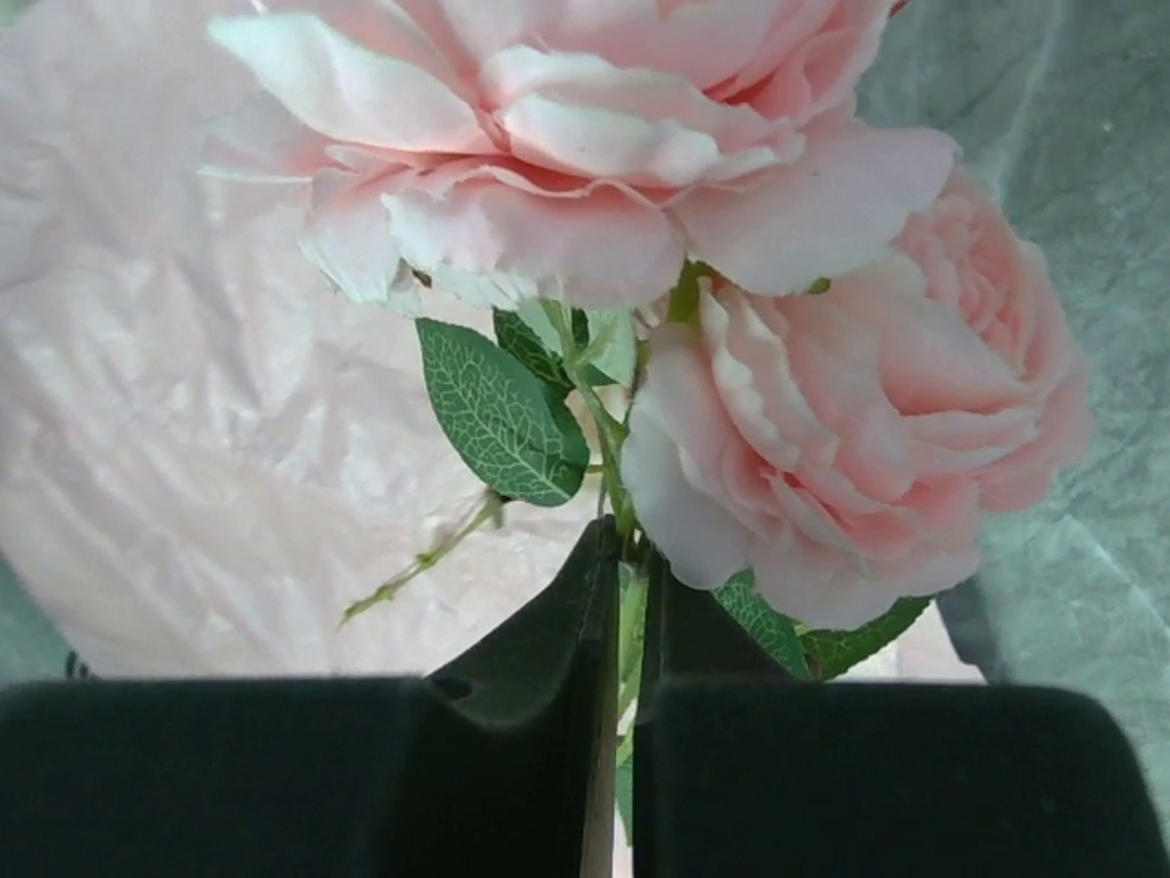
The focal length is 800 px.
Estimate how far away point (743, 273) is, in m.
0.092
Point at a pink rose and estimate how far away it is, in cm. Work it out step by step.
Location: (863, 412)
Endpoints: (646, 528), (1064, 326)
Apparent span = √((1064 − 646)² + (528 − 326)²) = 464 px
Physical span ≈ 6.4 cm
Distance = focal length × physical span / apparent span = 800 × 6.4 / 464 = 11.0 cm
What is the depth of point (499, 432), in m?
0.141
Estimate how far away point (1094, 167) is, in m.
0.163
